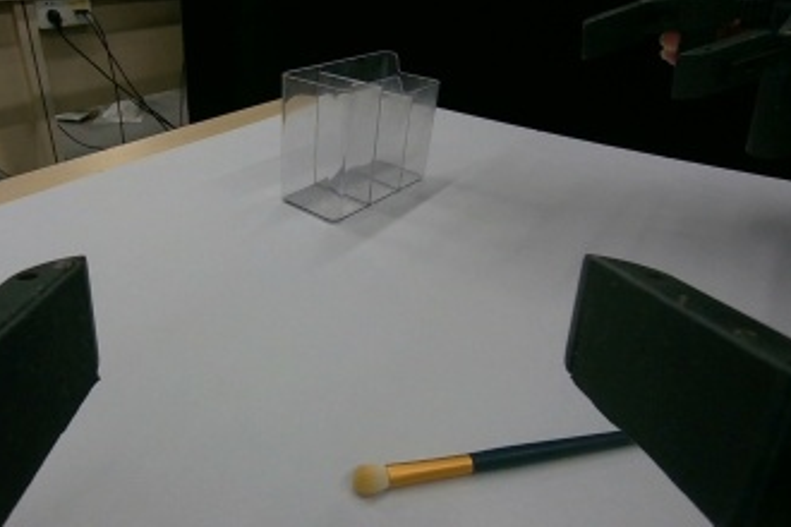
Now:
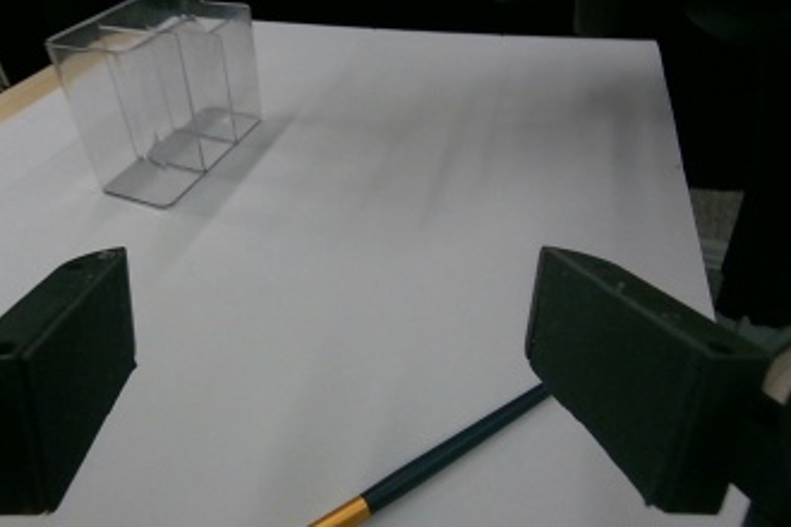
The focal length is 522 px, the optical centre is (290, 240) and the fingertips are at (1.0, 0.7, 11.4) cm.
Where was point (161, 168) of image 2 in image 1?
[335, 194]
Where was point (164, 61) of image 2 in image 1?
[362, 110]
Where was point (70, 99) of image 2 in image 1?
[285, 124]
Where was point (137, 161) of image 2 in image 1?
[313, 185]
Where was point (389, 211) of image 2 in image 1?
[530, 268]
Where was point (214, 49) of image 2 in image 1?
[405, 109]
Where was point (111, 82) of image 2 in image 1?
[315, 120]
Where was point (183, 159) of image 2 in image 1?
[351, 191]
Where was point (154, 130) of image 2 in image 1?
[336, 164]
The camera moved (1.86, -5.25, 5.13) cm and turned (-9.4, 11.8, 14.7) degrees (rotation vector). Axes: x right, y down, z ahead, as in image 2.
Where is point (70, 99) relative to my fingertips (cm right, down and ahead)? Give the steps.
Match in image 1: (285, 124)
Lens distortion: small
Corrected for the turn = (285, 124) rotated by (9.4, -11.8, -14.7) degrees = (130, 46)
Parallax in x = 130 - 70 = 60 px
Pixels from centre = 130 - 290 = -160 px
Depth = (focal length × move right - pixels from centre × move ahead) / parallax = (522 × 1.86 - (-160) × 5.13) / 60 = (970.92 - (-820.8)) / 60 = 1791.72 / 60 = 29.9 cm
Right of the camera = (x - centre x) × depth / focal length = (70 - 290) × 29.9 / 522 = -12.6 cm
Down from the camera = (y - centre y) × depth / focal length = (99 - 240) × 29.9 / 522 = -8.1 cm
Offset = (right, down, depth) - fingertips = (-12.6, -8.1, 29.9) - (1.0, 0.7, 11.4) = (-13.6, -8.8, 18.5) cm
Between the fingers? no
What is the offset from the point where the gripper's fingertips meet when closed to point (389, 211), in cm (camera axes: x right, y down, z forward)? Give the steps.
Match in image 1: (530, 268)
Lens distortion: small
Corrected for the turn = (530, 268) rotated by (9.4, -11.8, -14.7) degrees = (401, 138)
Parallax in y = 138 - 211 = -73 px
Pixels from centre = 138 - 240 = -102 px
Depth = (focal length × move down - pixels from centre × move ahead) / parallax = (522 × (-5.25) - (-102) × 5.13) / (-73) = (-2740.5 - (-523.26)) / (-73) = -2217.24 / (-73) = 30.4 cm
Right of the camera = (x - centre x) × depth / focal length = (389 - 290) × 30.4 / 522 = 5.8 cm
Down from the camera = (y - centre y) × depth / focal length = (211 - 240) × 30.4 / 522 = -1.7 cm
Offset = (right, down, depth) - fingertips = (5.8, -1.7, 30.4) - (1.0, 0.7, 11.4) = (4.8, -2.4, 19.0) cm
Between the fingers? no
